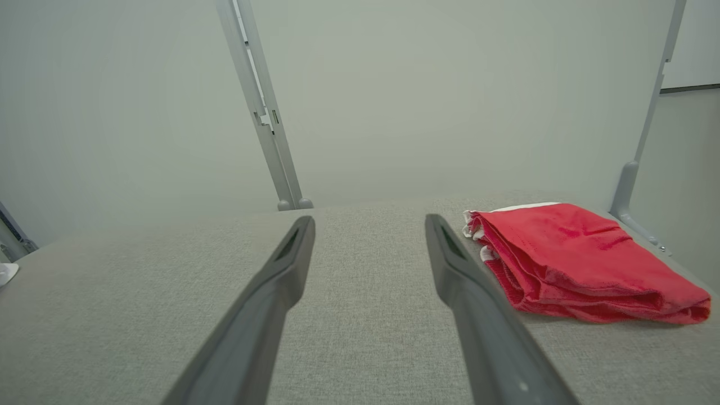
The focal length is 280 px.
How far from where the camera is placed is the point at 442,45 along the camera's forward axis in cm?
63.9

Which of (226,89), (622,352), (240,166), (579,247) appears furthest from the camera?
(240,166)

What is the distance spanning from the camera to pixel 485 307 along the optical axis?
2.81 inches

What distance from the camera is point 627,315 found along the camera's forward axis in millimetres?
221

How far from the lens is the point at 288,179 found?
2.695ft

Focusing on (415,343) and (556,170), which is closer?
(415,343)

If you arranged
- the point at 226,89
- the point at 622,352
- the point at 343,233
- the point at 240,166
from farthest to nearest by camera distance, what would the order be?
the point at 240,166 → the point at 226,89 → the point at 343,233 → the point at 622,352

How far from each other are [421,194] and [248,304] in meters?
0.774

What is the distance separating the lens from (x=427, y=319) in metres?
0.251

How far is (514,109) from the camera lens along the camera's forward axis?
0.694m

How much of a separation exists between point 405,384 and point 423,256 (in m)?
0.146

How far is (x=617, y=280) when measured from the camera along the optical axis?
0.211 metres

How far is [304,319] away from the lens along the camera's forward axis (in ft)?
0.878

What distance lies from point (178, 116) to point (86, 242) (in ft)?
1.290

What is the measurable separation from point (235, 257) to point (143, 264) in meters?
0.151

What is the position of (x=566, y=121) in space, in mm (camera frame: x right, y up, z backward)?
(526, 205, -700)

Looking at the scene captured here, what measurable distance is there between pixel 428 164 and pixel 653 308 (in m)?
0.597

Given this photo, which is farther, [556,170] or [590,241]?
[556,170]

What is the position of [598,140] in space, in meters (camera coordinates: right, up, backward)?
(0.625, 0.161, -0.716)

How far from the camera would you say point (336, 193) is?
833 mm

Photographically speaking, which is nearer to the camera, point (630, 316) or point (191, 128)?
point (630, 316)

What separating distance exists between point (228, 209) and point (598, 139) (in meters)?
1.072

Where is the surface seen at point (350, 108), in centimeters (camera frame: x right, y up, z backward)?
(-2.6, 23.9, -71.7)
